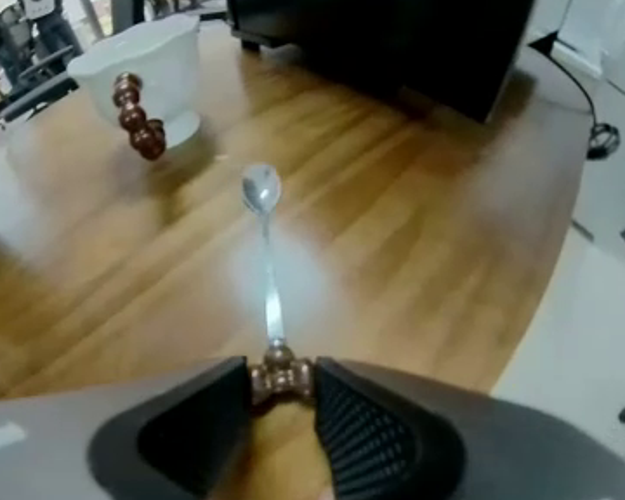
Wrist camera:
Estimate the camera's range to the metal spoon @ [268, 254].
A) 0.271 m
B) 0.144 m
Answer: B)
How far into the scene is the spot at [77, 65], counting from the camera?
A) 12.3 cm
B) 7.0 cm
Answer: A)
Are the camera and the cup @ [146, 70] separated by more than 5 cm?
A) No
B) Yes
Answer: B)
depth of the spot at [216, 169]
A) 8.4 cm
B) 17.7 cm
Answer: B)
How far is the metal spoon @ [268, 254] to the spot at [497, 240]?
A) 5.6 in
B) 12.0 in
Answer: A)
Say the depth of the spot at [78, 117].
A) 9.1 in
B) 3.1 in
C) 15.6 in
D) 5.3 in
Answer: A)
